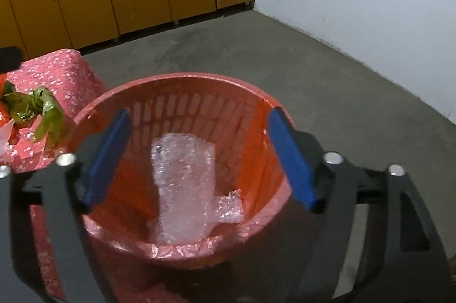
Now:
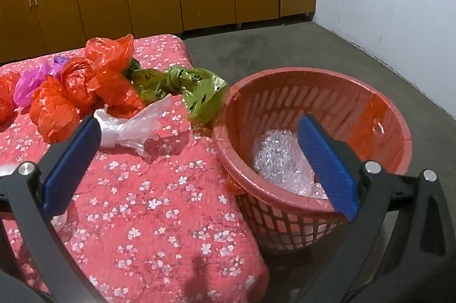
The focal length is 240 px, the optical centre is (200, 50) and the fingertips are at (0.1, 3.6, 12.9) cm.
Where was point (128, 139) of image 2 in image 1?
out of view
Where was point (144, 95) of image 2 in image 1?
[14, 118]
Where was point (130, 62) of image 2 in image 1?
[3, 87]
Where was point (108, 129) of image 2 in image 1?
out of view
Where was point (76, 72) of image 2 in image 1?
out of view
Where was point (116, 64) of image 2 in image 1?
out of view
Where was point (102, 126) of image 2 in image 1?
out of view
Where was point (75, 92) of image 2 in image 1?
out of view
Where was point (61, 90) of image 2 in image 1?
out of view
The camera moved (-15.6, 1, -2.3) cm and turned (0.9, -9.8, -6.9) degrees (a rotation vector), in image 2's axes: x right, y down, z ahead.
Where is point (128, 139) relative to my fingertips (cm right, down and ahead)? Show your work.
Same point in image 1: out of view, so can't triangulate
Depth ≈ 24.5 cm
Right of the camera ≈ -8.1 cm
Down from the camera ≈ 9.9 cm
From the fingertips = (right, down, depth) - fingertips = (-8.1, 9.9, 24.5) - (0.1, 3.6, 12.9) = (-8.2, 6.3, 11.6) cm
Between the fingers? no
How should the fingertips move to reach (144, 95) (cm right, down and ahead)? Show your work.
Same point in image 1: (14, 118)
Lens distortion: too large to triangulate
Depth ≈ 32.7 cm
Right of the camera ≈ -7.9 cm
Down from the camera ≈ 6.3 cm
From the fingertips = (right, down, depth) - fingertips = (-7.9, 6.3, 32.7) - (0.1, 3.6, 12.9) = (-8.0, 2.7, 19.8) cm
Between the fingers? no
